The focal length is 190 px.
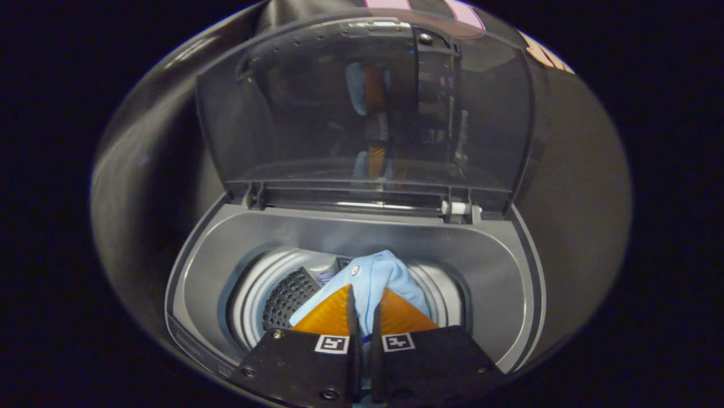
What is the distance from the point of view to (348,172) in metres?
0.17

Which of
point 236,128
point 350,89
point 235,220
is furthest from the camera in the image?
point 235,220

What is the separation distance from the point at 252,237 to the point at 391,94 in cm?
20.6

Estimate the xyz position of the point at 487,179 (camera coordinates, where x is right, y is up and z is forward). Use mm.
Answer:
(117, 35, 149)

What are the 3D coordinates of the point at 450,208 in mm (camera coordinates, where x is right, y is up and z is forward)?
(77, 4, 157)

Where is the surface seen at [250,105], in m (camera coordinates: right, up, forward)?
(-0.109, 0.115, 0.119)

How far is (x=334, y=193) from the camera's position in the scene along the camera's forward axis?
19.1 cm

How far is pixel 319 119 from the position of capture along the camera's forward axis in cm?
13.3

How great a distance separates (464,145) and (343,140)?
0.10 meters

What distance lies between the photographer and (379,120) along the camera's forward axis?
0.13 metres

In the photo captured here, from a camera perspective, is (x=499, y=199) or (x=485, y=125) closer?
(x=485, y=125)

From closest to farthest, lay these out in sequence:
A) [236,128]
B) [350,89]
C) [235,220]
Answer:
[350,89] < [236,128] < [235,220]

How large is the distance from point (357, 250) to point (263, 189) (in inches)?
5.37

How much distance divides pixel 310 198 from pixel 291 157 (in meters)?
0.06

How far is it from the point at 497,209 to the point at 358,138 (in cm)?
16.0

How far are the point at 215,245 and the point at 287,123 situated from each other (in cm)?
16.6

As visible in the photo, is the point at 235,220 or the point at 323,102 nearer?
the point at 323,102

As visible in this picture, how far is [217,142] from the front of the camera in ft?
0.49

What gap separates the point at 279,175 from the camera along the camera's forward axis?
0.18m

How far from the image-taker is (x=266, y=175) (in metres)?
0.18

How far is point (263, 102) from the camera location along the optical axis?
11.9 cm

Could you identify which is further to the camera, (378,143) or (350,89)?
(378,143)

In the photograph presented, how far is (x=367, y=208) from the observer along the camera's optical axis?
0.18 meters
